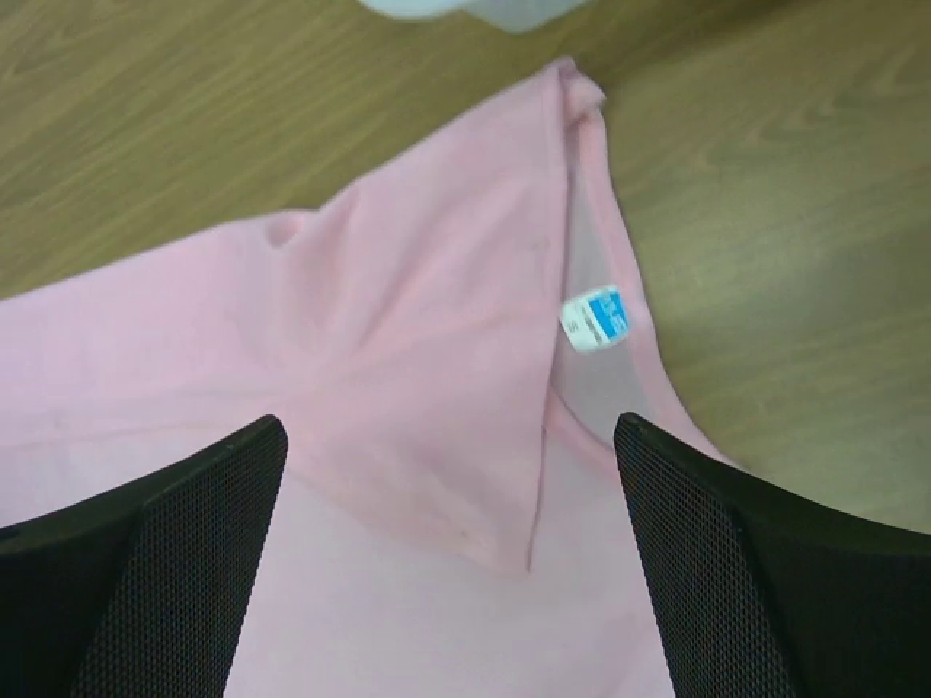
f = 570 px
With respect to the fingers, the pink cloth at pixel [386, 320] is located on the left.
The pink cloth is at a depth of 293 mm.
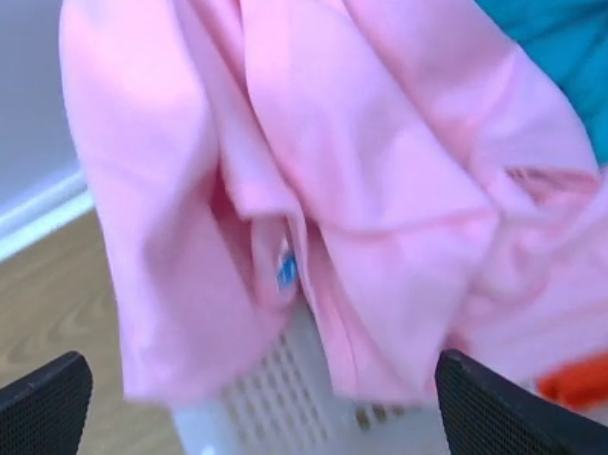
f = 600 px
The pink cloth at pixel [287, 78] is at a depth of 230 mm.
